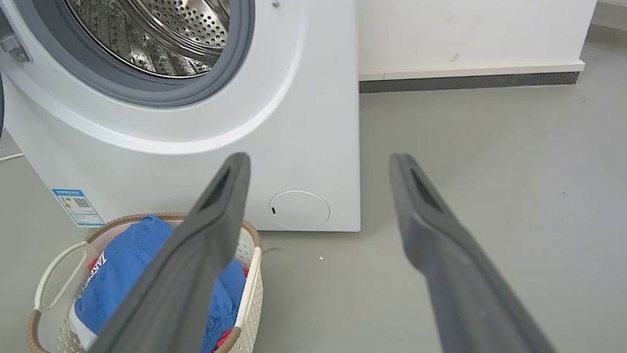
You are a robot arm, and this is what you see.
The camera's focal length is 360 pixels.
depth to the point at 145,79 (meters): 0.577
the point at 30,99/the point at 13,216 closer to camera: point at 30,99
the point at 395,127 camera depth (meters): 1.007
the point at 461,254 camera distance (meters): 0.076
the point at 407,62 camera range (meters): 1.068
straight-line distance the point at 395,127 to the point at 145,79 (meters): 0.670
the point at 13,216 to the point at 461,254 dist (meters): 1.133
